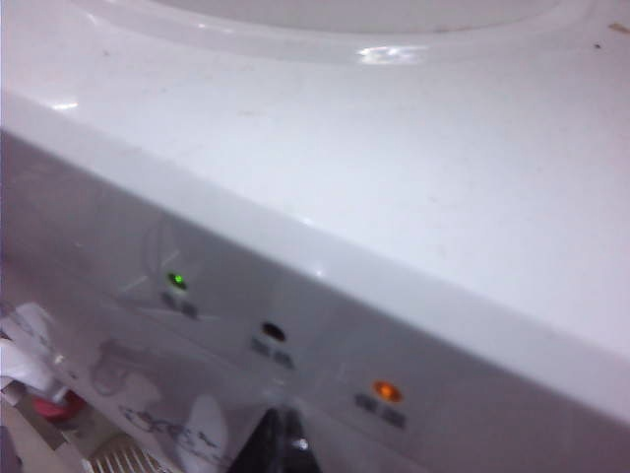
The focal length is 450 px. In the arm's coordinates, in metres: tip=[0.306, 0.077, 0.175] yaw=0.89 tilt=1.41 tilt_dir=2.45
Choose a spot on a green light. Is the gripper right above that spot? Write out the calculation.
Green light: pixel (176, 281)
Where the gripper would land: (278, 409)
Error right in the picture ~ -0.022 m
Error up in the picture ~ 0.017 m
Picture right, in the arm's axes = (cos(yaw), sin(yaw)) = (cos(0.89), sin(0.89)) = (0.629, 0.777)
Picture up, in the arm's axes = (-sin(yaw), cos(yaw)) = (-0.777, 0.629)
Move = error right * picture right + error up * picture up = -0.022 * (0.629, 0.777) + 0.017 * (-0.777, 0.629) = (-0.027, -0.006) m
Goal = tip + move = (0.306, 0.077) + (-0.027, -0.006) = (0.279, 0.071) m
Length of the move = sqrt((-0.027)**2 + (-0.006)**2) = 0.028 m
Lined up (within 0.02 m)? 0.028 >= 0.02, so no
